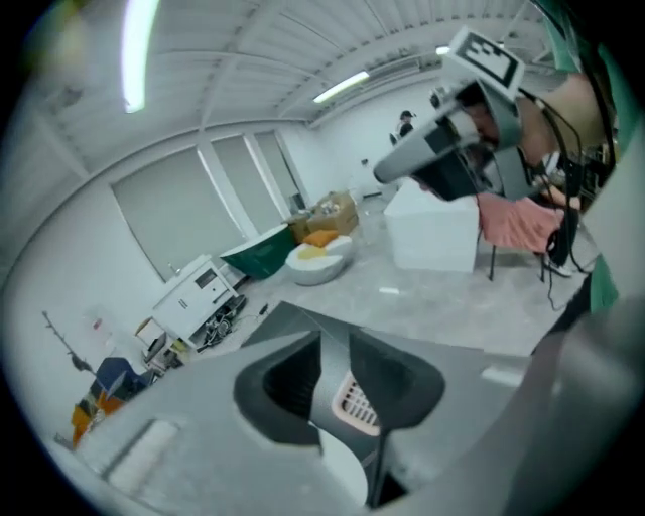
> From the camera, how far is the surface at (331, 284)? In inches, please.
Around 63.5 in
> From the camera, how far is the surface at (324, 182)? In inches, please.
Around 161.7 in
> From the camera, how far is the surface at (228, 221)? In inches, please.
Around 93.5 in
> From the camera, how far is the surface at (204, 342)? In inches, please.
Around 53.8 in
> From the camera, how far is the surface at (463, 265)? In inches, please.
Around 40.1 in
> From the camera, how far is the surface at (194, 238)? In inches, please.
Around 76.3 in
